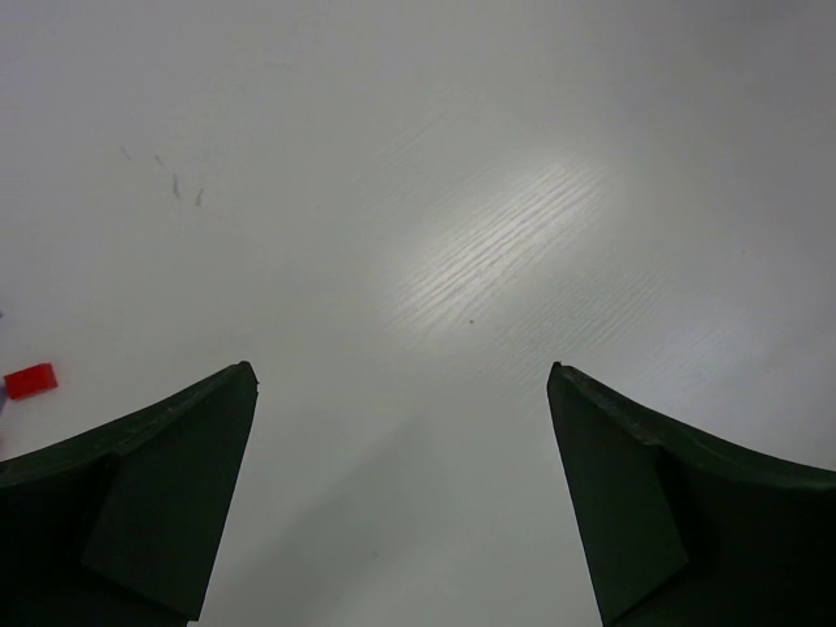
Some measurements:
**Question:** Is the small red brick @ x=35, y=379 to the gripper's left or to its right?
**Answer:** For the small red brick @ x=35, y=379, it's left.

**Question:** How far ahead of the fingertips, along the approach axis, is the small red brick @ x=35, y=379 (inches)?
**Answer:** About 3.6 in, forward only.

